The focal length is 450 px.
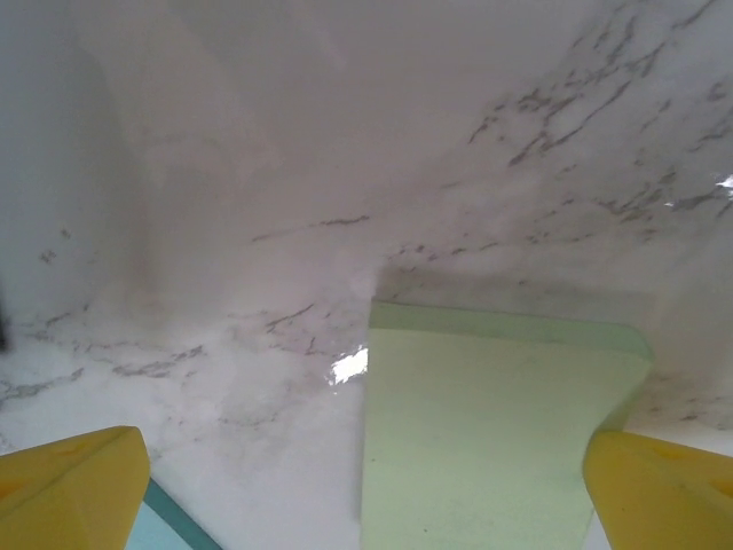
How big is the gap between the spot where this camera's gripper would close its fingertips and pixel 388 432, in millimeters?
9

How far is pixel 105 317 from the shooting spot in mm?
110

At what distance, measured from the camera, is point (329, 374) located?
0.344 ft

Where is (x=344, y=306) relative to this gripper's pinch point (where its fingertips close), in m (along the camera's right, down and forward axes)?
(-0.005, -0.030, 0.003)

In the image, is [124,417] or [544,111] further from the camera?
[124,417]

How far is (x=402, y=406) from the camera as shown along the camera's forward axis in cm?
9.7

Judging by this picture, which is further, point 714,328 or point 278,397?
point 278,397

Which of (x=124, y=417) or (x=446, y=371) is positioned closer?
(x=446, y=371)

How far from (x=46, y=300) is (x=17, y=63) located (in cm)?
5.5

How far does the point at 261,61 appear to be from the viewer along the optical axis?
0.077 metres

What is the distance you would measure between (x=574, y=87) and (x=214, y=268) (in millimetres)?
76

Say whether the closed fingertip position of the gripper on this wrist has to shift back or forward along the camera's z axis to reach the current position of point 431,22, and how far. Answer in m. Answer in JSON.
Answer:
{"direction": "back", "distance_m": 0.023}

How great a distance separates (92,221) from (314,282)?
51 mm

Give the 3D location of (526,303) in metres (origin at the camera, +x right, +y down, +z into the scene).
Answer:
(0.031, 0.005, 0.088)

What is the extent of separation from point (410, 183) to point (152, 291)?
0.211 ft

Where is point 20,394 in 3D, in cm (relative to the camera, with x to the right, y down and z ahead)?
(-9.9, 3.3, 12.7)

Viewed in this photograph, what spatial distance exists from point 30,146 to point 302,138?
0.195ft

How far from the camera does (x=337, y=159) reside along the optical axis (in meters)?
0.083

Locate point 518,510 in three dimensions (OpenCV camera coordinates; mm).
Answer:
(36, 55, 106)

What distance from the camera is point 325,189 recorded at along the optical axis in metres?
0.085

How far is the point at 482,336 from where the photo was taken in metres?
0.086

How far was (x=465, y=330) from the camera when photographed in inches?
3.43

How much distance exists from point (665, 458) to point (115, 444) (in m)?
0.098

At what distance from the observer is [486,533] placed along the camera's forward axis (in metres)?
0.112

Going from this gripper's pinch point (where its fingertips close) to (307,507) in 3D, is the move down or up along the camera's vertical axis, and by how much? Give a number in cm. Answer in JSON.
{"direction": "down", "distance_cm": 2.9}
